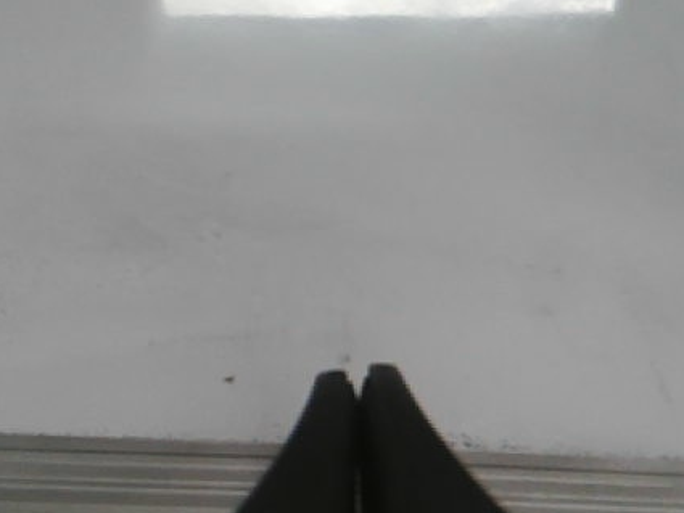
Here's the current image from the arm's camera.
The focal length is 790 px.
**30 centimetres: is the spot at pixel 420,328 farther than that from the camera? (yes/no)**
No.

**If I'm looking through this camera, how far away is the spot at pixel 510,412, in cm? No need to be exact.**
Approximately 18 centimetres.

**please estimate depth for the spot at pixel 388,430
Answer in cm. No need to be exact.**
Somewhere near 9 centimetres.

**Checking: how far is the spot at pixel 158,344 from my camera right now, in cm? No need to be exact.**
18 centimetres from the camera.

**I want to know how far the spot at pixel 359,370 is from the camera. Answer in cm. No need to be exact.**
That's 18 centimetres.

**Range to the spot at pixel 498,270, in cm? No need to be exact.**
Somewhere near 18 centimetres.

